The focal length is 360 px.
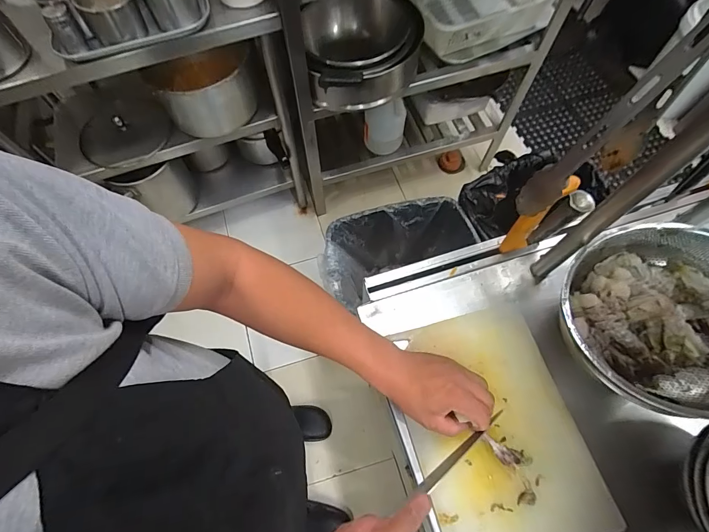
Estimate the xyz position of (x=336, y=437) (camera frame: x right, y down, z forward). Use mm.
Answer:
(-65, 585, 1203)

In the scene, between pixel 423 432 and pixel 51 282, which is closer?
pixel 51 282

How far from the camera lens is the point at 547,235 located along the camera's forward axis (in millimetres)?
568

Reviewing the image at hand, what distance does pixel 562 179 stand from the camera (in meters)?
0.394

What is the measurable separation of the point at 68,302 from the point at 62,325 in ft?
0.048

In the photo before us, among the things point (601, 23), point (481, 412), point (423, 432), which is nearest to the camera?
point (481, 412)

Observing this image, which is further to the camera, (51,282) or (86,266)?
(86,266)

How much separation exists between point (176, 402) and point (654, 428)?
0.575 m

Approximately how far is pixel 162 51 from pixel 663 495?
1156mm

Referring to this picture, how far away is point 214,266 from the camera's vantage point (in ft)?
1.104

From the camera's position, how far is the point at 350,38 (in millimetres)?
1137

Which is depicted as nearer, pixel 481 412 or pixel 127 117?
pixel 481 412

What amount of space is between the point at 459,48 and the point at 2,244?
1308mm

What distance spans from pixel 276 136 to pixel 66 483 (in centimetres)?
119.8

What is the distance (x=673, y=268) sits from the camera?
0.490m

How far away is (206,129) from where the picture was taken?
3.385 ft

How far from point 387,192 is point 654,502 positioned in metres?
1.343

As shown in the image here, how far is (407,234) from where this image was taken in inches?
42.86

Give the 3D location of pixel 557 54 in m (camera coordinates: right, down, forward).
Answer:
(1.083, -1.134, 2.043)

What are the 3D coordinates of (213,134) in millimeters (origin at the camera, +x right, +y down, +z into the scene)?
(-423, -393, 1057)

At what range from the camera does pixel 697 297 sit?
470 millimetres

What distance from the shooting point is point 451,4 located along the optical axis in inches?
51.90

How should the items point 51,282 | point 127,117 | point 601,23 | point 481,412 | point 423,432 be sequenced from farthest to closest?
point 601,23, point 127,117, point 423,432, point 481,412, point 51,282
